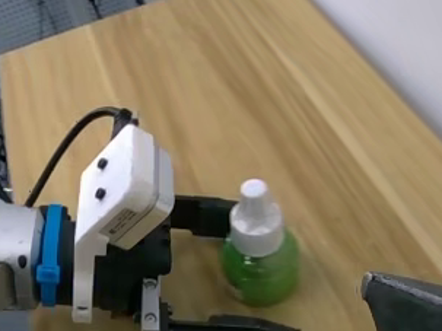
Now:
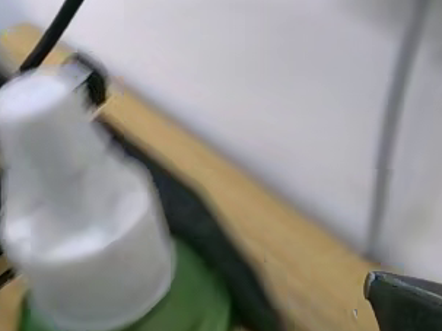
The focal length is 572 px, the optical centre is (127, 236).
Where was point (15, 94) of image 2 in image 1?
moved
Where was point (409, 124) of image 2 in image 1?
out of view
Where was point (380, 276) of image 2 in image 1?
on the gripper
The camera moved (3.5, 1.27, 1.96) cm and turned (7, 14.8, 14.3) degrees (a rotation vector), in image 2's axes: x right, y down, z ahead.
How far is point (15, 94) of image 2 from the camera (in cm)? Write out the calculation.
In image 1: it moved, so can't triangulate
Estimated depth: about 8.0 cm
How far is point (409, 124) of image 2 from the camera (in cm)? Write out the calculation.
In image 1: out of view, so can't triangulate
Estimated depth: about 25.3 cm
